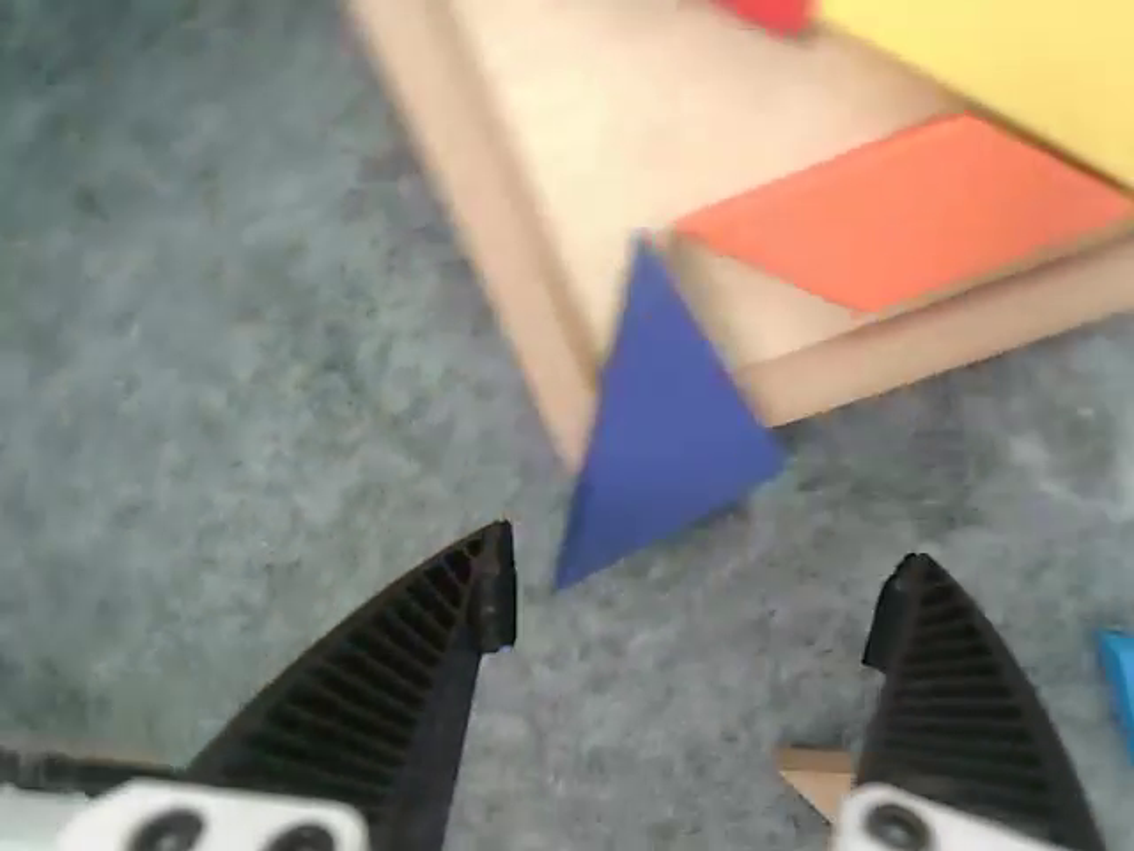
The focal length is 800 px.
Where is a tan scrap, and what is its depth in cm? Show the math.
Pixel: (815, 782)
Edges: (811, 805), (817, 747)
Apparent size = √((817 - 811)² + (805 - 747)²) = 58 px
Real size ≈ 1.3 cm
Distance = focal length · real size / apparent size = 800 · 1.3 / 58 = 17.9 cm
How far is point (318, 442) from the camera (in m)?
0.159
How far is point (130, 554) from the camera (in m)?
0.167
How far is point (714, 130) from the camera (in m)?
0.135
